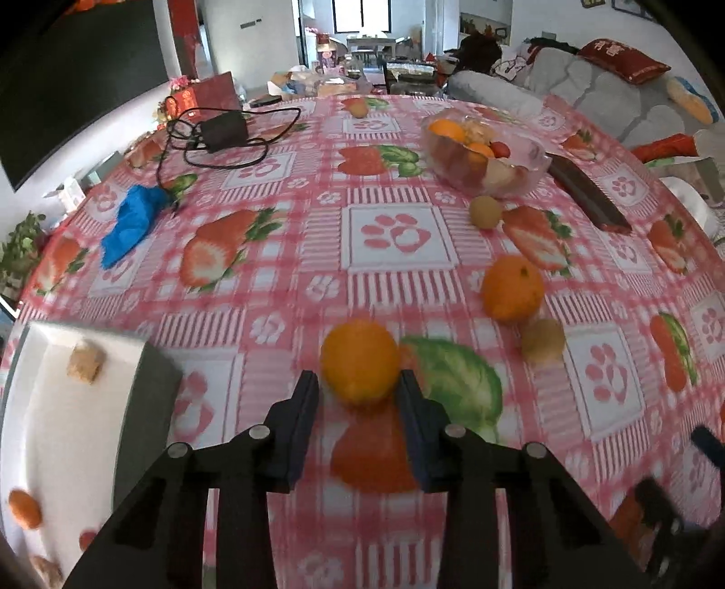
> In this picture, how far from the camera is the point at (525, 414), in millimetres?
112 mm
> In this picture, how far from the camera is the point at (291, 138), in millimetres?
306 mm
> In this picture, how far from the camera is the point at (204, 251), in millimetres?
187 mm
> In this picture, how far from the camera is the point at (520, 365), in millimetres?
128 mm
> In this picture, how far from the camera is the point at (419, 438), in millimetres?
76 mm
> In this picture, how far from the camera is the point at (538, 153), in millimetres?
198 mm
